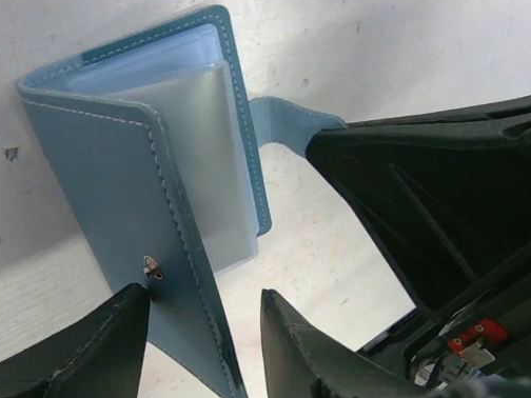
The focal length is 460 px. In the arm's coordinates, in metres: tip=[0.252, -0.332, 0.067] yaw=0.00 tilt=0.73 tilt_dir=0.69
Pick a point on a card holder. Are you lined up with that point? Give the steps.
Card holder: at (137, 112)
Where the gripper would land if it went straight down: (129, 236)
Offset right in the image ≈ -0.026 m
Offset up in the image ≈ 0.064 m
Image right, in the arm's axes = (cos(yaw), sin(yaw)) = (cos(0.00), sin(0.00)) = (1.000, 0.000)
Image up, in the arm's axes = (-sin(yaw), cos(yaw)) = (0.000, 1.000)
Move = offset right × image right + offset up × image up = -0.026 × (1.000, 0.000) + 0.064 × (0.000, 1.000) = (-0.026, 0.064) m
New position = tip + move = (0.252, -0.332) + (-0.026, 0.064) = (0.226, -0.268) m
Distance to move = √((-0.026)² + 0.064²) = 0.069 m
Lined up (within 0.02 m)? 0.069 ≥ 0.02, so no
